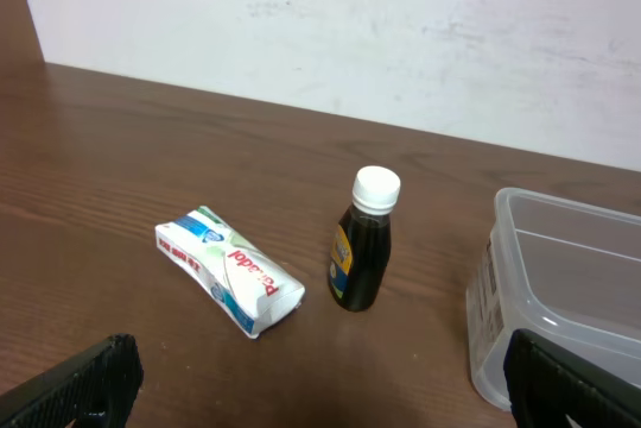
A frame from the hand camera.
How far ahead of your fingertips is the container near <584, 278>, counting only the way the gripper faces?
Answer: ~18.1 centimeters
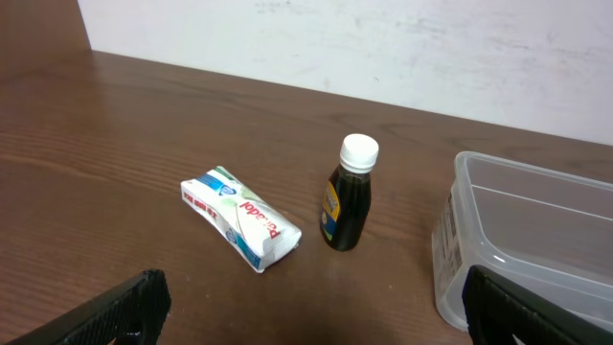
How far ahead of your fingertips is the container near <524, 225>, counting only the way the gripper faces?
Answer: ~18.2 centimeters
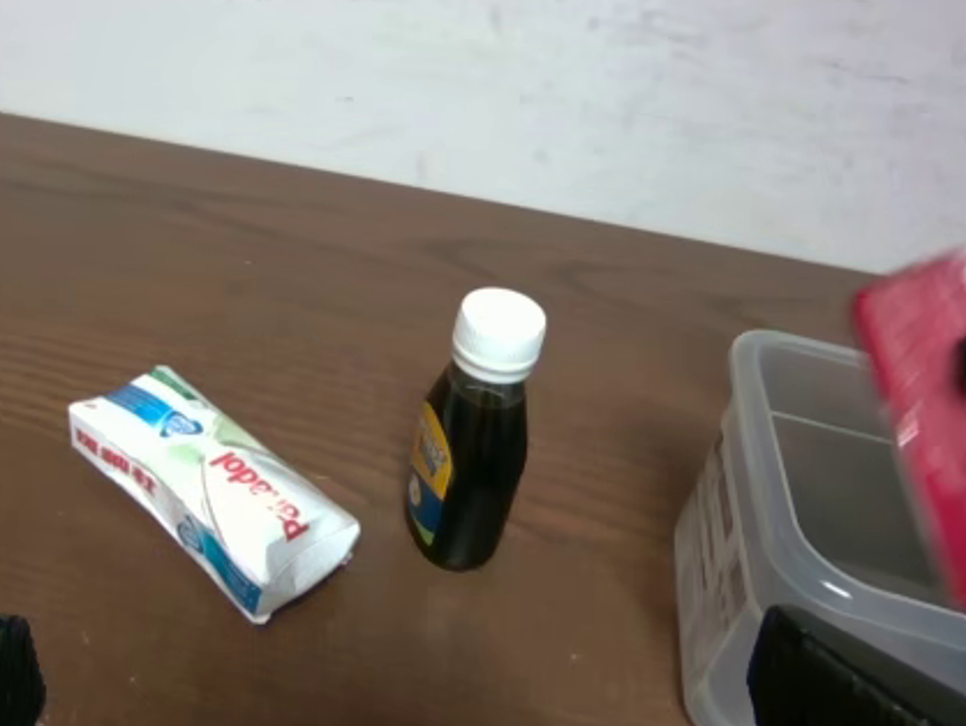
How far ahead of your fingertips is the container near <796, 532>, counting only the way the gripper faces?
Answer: ~9.1 centimeters
